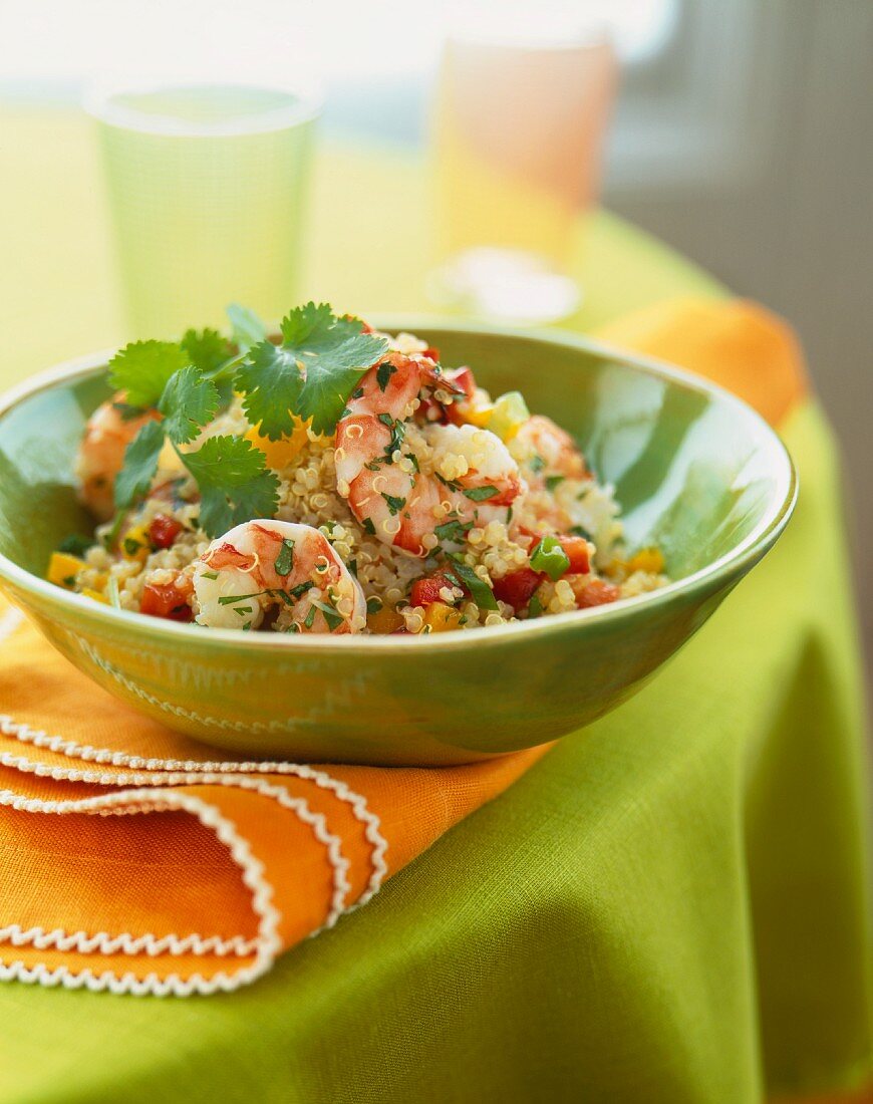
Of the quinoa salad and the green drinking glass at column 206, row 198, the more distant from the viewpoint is the green drinking glass.
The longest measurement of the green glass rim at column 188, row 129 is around 8.0 cm.
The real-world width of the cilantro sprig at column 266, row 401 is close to 4.7 cm.
